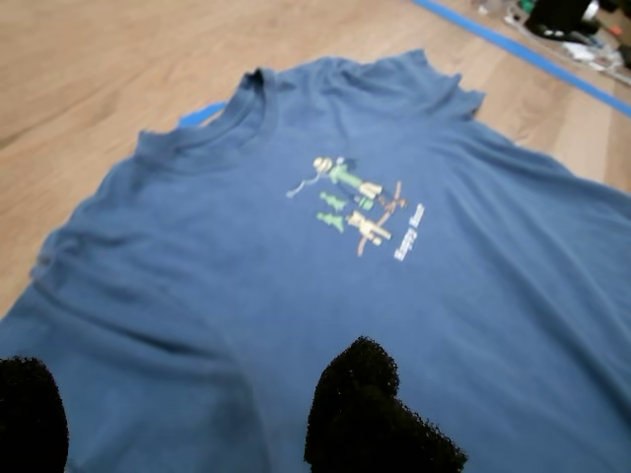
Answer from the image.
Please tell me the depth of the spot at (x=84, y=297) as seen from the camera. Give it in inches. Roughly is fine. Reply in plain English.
From where the picture was taken, the spot at (x=84, y=297) is about 9 inches away.
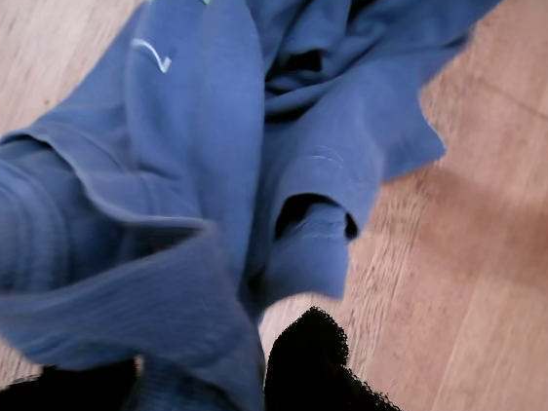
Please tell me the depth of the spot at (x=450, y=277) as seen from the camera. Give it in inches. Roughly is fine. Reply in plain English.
From where the picture was taken, the spot at (x=450, y=277) is about 11 inches away.
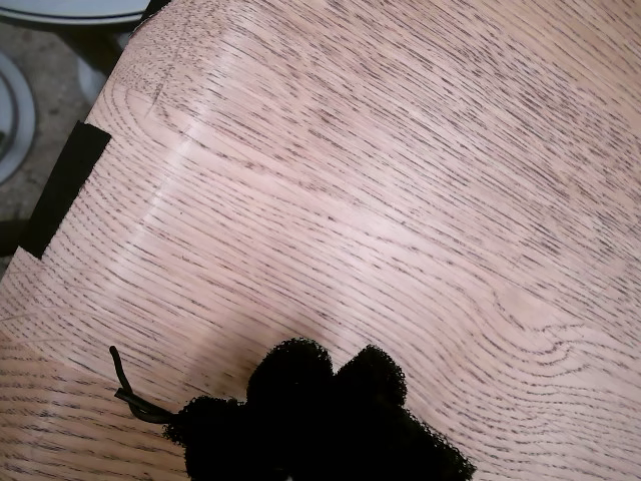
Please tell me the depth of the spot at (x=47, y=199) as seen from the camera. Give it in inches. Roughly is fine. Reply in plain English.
From where the picture was taken, the spot at (x=47, y=199) is about 4 inches away.
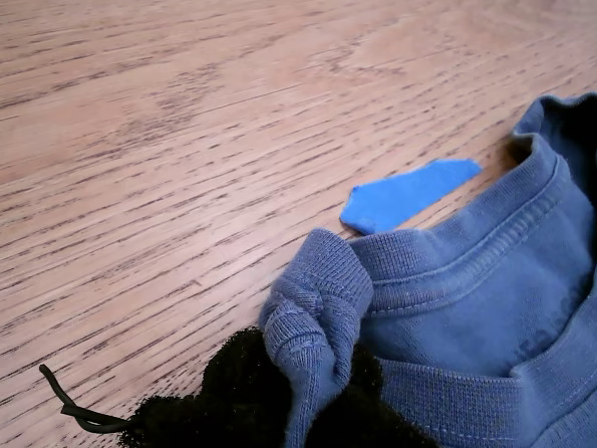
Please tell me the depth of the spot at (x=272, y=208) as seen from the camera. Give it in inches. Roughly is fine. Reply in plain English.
From where the picture was taken, the spot at (x=272, y=208) is about 5 inches away.
